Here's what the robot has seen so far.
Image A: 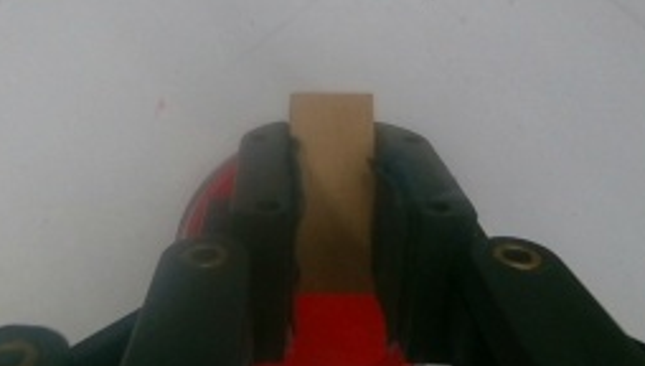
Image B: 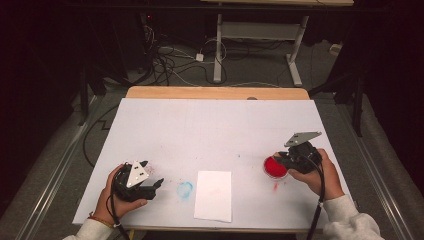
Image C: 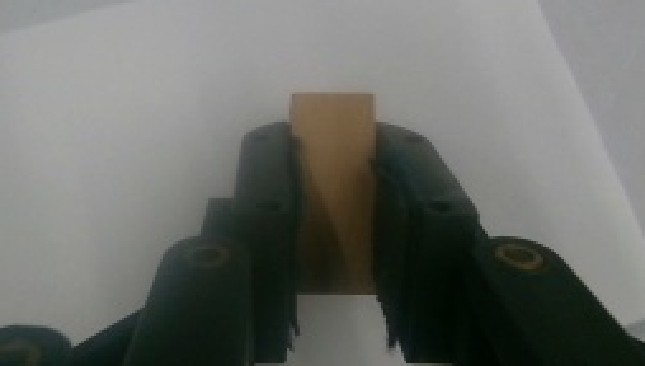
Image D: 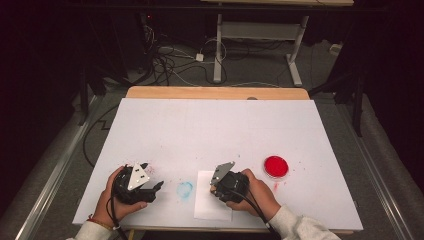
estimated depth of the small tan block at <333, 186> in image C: 4 inches
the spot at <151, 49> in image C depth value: 5 inches
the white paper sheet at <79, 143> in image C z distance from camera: 5 inches
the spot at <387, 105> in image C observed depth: 5 inches
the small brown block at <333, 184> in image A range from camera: 4 inches
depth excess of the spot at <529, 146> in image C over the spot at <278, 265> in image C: 2 inches
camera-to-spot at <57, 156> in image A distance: 7 inches
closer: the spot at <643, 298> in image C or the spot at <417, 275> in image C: the spot at <417, 275> in image C
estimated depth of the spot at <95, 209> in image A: 6 inches
